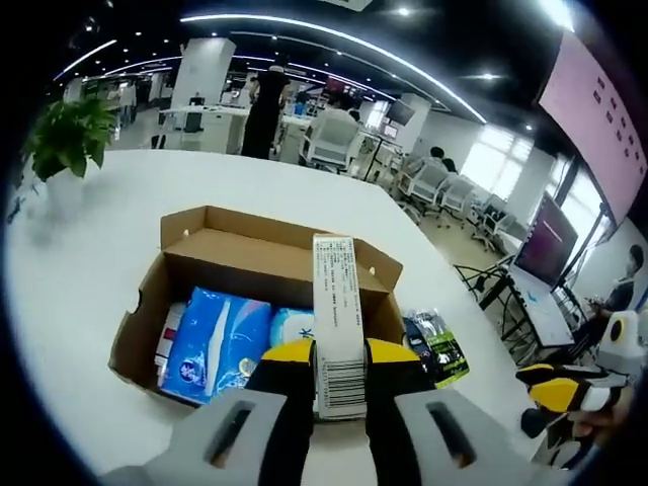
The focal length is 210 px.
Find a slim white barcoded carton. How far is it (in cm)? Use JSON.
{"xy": [336, 289], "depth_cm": 12.7}
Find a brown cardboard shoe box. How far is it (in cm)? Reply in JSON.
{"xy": [221, 250], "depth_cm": 24.9}
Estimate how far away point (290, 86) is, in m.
1.99
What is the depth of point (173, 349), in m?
0.15
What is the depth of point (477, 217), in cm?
364.0
